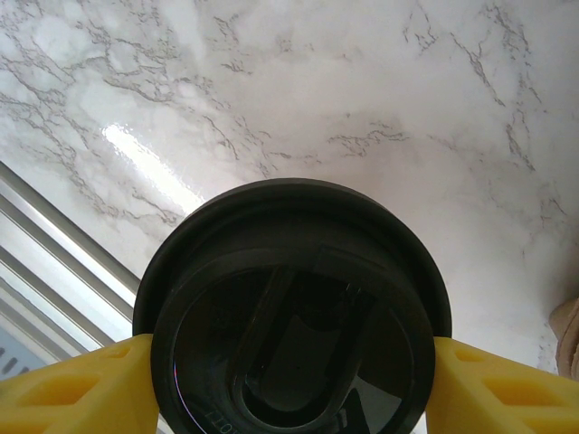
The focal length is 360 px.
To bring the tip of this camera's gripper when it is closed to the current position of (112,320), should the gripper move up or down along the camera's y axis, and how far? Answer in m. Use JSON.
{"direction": "down", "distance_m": 0.031}

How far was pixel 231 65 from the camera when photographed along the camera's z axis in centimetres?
19.4

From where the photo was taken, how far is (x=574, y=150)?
188mm

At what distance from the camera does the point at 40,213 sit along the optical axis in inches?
8.83

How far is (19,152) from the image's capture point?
21.6 cm

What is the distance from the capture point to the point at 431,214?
20.2 centimetres

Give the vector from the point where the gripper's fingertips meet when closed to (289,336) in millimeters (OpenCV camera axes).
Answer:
(-1, -8, -6)

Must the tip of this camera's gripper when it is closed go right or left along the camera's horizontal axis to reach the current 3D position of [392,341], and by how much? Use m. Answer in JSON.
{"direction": "right", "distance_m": 0.024}

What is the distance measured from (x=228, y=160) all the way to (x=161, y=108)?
4.8 cm

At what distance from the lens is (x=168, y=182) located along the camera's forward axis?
0.212 metres

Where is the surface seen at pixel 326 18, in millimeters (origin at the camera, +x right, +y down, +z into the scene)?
(19, -105, 185)

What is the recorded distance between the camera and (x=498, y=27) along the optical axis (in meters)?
0.179

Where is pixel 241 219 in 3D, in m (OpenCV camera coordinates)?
(-0.013, 0.000, 0.096)

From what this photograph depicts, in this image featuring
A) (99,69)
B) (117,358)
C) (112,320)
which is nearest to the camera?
(117,358)

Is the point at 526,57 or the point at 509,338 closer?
the point at 526,57

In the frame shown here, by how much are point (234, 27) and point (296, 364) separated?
175 millimetres

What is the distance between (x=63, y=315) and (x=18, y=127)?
0.124 metres

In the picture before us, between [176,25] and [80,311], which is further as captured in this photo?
[80,311]

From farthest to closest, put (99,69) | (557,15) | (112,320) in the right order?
1. (112,320)
2. (99,69)
3. (557,15)

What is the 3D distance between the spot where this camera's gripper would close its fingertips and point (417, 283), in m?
0.041

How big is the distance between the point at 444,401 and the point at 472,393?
0.014m

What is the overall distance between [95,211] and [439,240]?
0.208m

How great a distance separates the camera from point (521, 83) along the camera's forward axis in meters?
0.183

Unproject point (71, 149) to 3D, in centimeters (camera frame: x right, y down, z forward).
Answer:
(-13.1, -4.2, 21.2)

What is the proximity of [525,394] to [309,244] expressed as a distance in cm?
5.2

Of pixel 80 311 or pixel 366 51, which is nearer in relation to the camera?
pixel 366 51

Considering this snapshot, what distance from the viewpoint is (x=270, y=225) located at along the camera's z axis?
89mm
